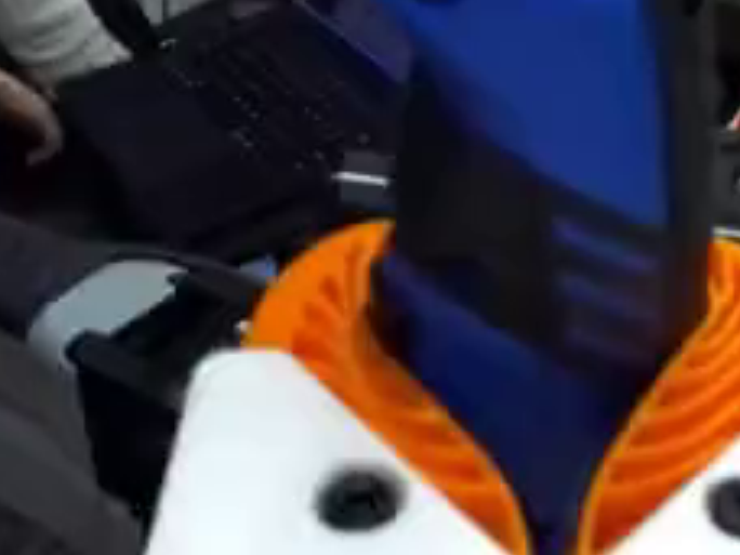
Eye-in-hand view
Q1. distance from camera to the spot at (371, 82)? (in centimeters) Roughly is fine. Spell it out.
A1. one hundred two centimetres

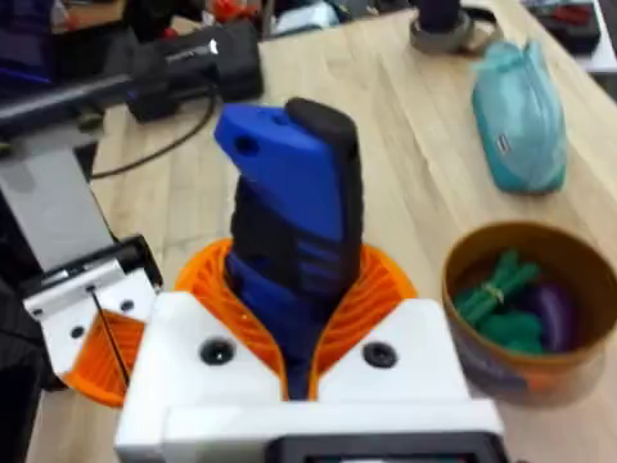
Q2. distance from camera to the spot at (558, 390)? (in centimeters) Roughly is fine. Spell it out.
A2. forty-two centimetres

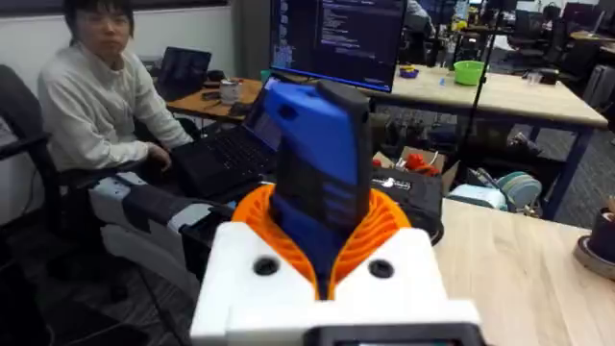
Q3. distance from camera to the spot at (601, 294)? (in centimeters) Roughly is fine. Spell it out.
A3. sixty-one centimetres

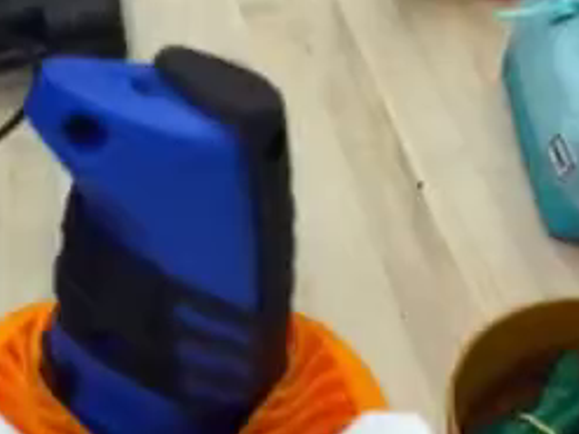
Q4. distance from camera to the spot at (420, 134)? (in centimeters) Roughly is fine. Spell it out.
A4. sixty-nine centimetres

